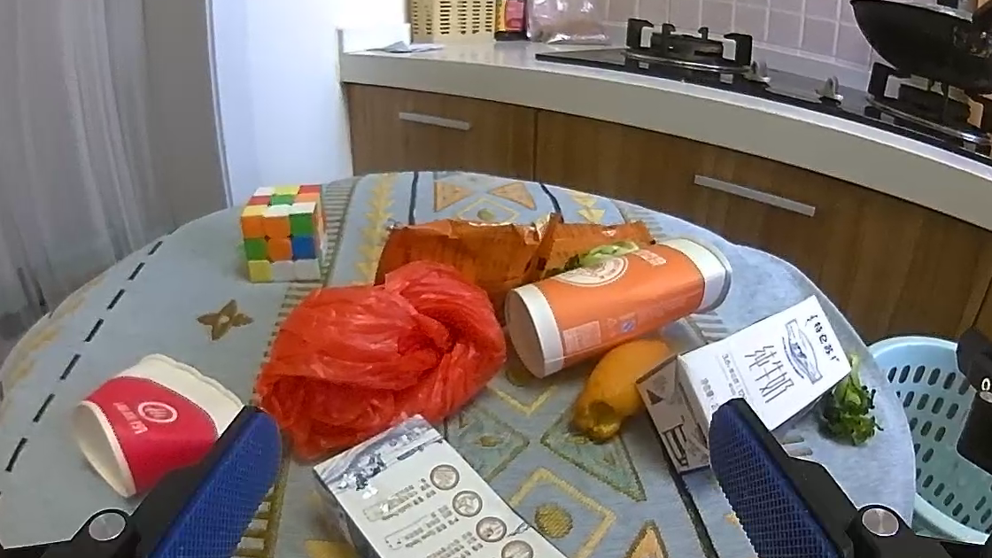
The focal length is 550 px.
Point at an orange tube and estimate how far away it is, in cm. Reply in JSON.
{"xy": [610, 307], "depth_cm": 29.0}
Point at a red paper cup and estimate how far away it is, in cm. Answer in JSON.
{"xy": [151, 427], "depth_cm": 20.6}
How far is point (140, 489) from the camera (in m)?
0.199
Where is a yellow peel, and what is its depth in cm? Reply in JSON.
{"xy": [619, 387], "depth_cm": 26.7}
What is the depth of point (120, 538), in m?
0.059
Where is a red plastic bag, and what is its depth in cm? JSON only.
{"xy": [381, 356], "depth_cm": 23.3}
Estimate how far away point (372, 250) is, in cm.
43.3
